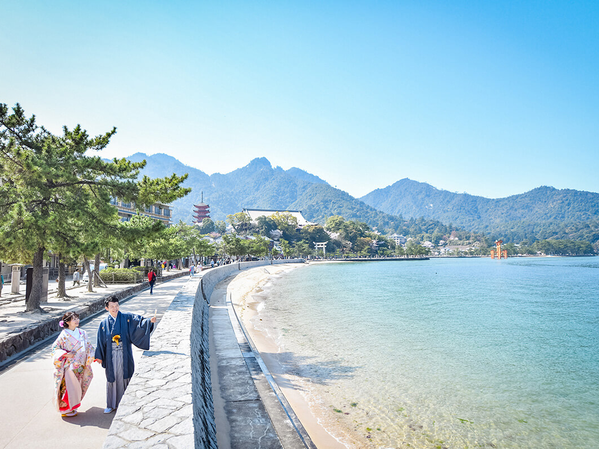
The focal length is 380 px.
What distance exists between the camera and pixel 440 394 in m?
10.1

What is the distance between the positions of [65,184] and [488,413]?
587 inches

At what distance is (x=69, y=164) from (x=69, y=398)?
33.6ft

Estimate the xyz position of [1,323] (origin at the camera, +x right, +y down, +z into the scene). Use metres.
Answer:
(-8.52, 2.84, 10.65)

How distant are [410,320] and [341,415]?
13.4 meters

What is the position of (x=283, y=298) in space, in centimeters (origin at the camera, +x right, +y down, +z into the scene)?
(-123, 558, 2825)

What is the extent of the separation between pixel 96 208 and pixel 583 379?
710 inches

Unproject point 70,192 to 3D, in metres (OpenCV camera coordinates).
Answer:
(-8.63, -1.19, 14.07)

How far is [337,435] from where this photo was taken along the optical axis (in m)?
7.43

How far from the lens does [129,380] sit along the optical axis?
5.01 meters

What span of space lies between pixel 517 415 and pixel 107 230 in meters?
14.6

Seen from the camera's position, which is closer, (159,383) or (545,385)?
(159,383)

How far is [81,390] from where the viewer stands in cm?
498

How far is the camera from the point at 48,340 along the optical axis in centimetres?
974

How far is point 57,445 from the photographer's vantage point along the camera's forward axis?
4.21 m

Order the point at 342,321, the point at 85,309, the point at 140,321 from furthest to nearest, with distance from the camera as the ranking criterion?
1. the point at 342,321
2. the point at 85,309
3. the point at 140,321

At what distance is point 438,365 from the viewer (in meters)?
12.7

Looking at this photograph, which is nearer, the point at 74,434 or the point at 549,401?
the point at 74,434

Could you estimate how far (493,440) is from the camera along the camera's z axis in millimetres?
7807

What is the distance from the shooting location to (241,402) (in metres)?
6.92

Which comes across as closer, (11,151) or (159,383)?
(159,383)

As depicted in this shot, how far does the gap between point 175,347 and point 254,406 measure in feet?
5.95

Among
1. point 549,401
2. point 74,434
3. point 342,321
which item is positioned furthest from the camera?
point 342,321
